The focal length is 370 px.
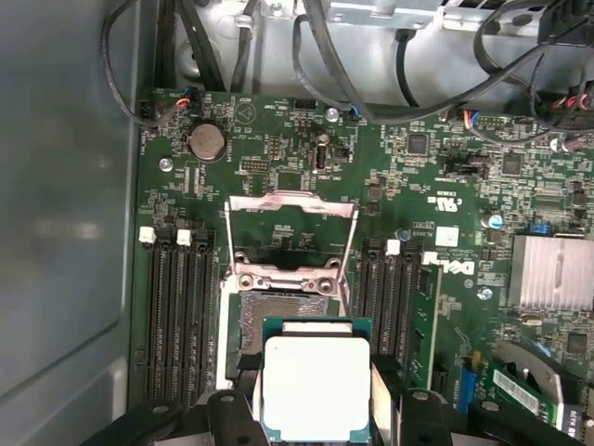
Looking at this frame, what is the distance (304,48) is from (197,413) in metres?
0.212

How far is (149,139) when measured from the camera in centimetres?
21.8

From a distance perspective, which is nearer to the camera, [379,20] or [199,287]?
[379,20]

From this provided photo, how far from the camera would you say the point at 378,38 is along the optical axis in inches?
9.02

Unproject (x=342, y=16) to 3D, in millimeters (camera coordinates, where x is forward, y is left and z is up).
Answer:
(141, -18, 82)

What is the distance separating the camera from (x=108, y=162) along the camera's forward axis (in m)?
0.188

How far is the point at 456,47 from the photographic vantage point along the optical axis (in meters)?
0.233

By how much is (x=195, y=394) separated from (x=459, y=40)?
27.9cm

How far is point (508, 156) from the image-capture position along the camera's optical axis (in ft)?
0.726

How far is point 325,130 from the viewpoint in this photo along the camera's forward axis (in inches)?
8.65

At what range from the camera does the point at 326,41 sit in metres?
0.153

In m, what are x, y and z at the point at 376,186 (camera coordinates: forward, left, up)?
(0.222, -0.048, 0.025)

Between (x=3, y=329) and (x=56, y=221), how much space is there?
0.045 meters

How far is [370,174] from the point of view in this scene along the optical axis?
22.1 centimetres

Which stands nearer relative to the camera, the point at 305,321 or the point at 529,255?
the point at 305,321

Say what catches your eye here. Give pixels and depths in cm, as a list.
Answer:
- cpu (316, 385): 14.3 cm
- socket (253, 314): 21.9 cm
